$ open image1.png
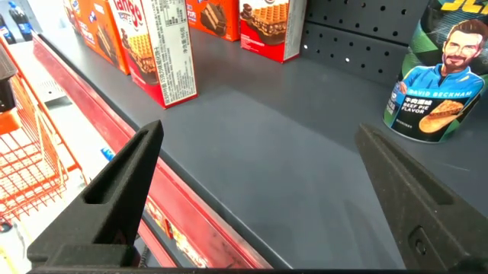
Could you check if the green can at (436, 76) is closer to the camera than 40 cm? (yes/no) yes
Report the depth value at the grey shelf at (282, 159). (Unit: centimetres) ~24.4 cm
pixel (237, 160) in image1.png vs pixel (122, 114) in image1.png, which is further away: pixel (122, 114) in image1.png
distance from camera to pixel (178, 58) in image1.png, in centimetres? ~27.4 cm
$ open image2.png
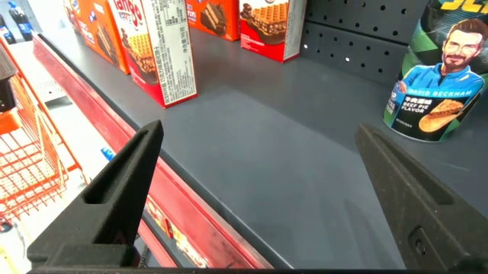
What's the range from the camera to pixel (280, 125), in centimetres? ~28.3 cm
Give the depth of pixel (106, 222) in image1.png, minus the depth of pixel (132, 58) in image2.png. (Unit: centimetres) -23.9 cm
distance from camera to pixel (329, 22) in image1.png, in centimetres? ~37.1 cm
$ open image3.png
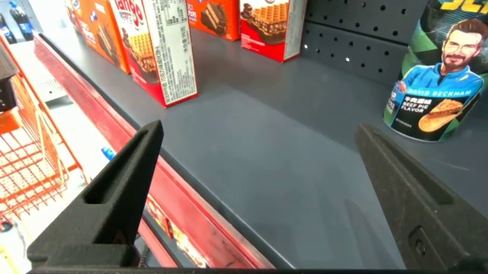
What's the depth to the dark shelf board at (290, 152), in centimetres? ~25.2 cm
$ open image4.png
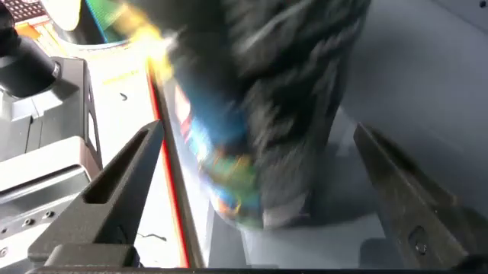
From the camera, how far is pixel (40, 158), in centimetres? ~33.8 cm
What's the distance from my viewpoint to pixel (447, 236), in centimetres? ~6.6 cm
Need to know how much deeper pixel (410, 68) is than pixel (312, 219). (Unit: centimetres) ~6.6 cm
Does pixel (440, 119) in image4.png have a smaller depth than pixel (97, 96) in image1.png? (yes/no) yes
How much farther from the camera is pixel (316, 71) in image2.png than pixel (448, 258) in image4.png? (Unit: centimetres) 32.0 cm
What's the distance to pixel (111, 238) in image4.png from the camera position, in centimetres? ~7.2 cm
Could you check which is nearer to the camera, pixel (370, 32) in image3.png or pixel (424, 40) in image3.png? pixel (424, 40) in image3.png
